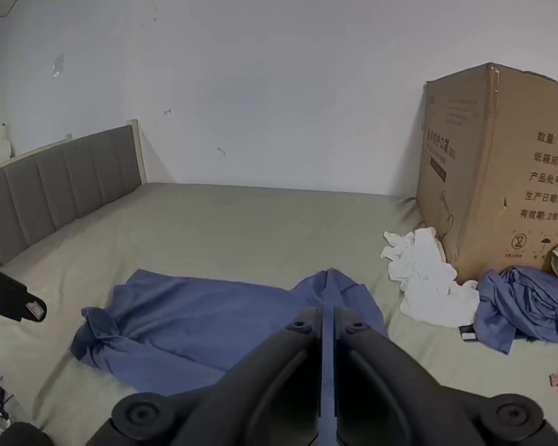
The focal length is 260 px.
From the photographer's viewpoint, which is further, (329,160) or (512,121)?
(329,160)

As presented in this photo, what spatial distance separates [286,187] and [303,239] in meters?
0.488

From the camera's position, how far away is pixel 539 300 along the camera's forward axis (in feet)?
1.060

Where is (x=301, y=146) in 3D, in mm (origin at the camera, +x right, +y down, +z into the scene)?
(92, -333, 1090)

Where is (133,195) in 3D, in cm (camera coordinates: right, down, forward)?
(-79.2, -13.5, 126.3)

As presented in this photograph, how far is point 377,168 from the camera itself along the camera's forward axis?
3.336 feet

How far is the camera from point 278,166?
45.95 inches

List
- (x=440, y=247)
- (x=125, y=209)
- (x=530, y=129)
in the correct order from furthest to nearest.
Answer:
(x=125, y=209)
(x=440, y=247)
(x=530, y=129)

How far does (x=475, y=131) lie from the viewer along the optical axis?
37.8 cm

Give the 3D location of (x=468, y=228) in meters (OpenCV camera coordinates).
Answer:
(0.382, 0.017, 0.427)

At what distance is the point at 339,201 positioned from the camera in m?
0.995

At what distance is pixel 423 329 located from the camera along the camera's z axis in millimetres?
408

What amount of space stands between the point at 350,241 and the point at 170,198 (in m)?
0.858

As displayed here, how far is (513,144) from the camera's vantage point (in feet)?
1.041

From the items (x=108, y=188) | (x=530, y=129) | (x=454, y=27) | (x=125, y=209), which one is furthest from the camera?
(x=108, y=188)

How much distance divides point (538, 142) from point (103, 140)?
65.64 inches

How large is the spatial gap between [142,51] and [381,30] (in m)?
1.258

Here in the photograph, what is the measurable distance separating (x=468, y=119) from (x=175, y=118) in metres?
1.310

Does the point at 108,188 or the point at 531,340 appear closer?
the point at 531,340

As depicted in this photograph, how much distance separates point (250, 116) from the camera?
3.623 ft

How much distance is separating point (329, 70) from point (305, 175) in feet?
1.544

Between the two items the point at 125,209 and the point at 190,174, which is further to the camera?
the point at 190,174

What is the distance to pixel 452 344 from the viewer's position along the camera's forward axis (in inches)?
14.13
